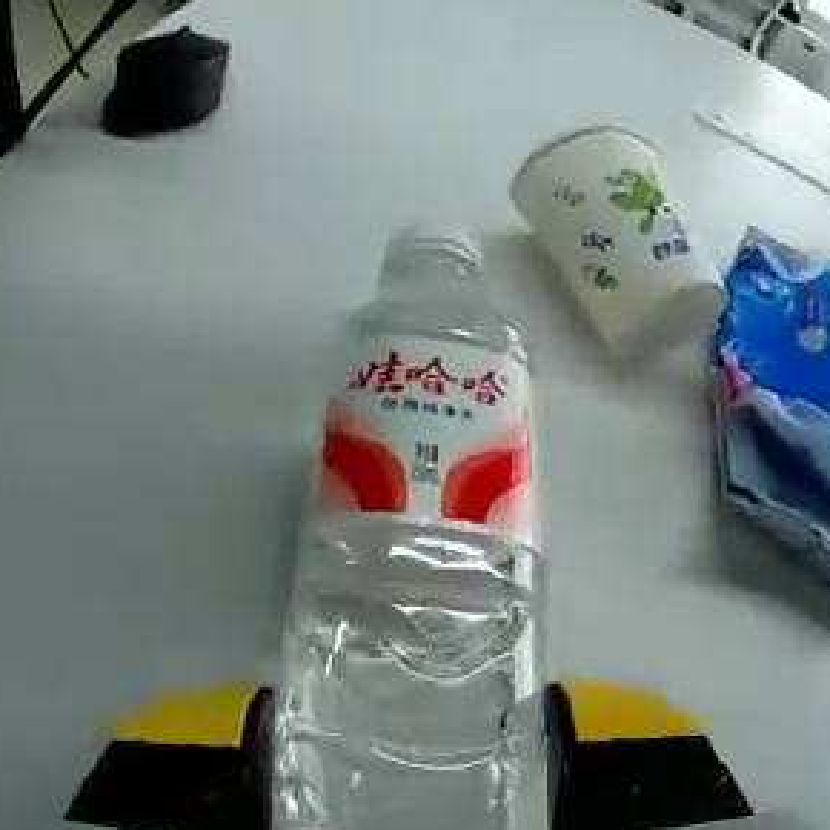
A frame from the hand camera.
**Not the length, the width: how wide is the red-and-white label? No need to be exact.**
44 mm

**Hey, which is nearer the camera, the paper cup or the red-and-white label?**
the red-and-white label

